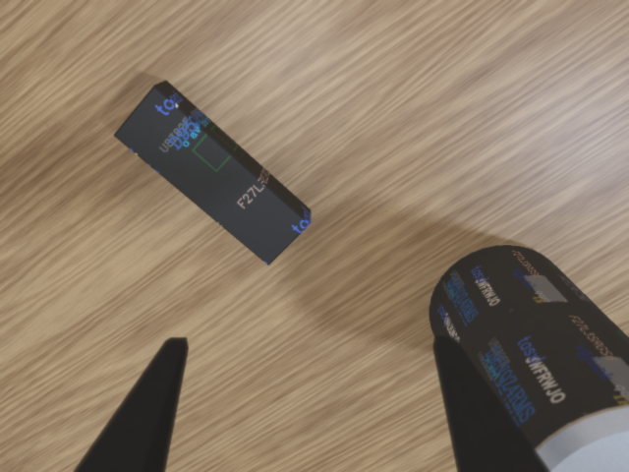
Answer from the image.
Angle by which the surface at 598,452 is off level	0°
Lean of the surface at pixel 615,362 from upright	0°
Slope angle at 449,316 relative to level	90°
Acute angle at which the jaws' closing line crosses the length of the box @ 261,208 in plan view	44°
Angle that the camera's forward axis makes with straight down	21°
